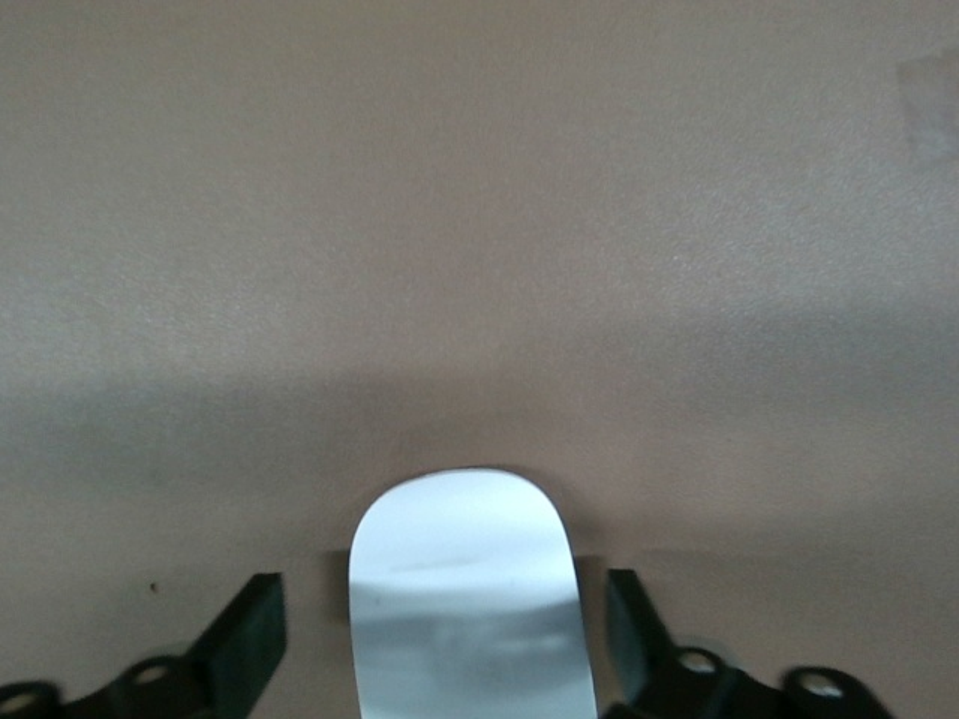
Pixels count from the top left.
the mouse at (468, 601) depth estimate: 15 centimetres
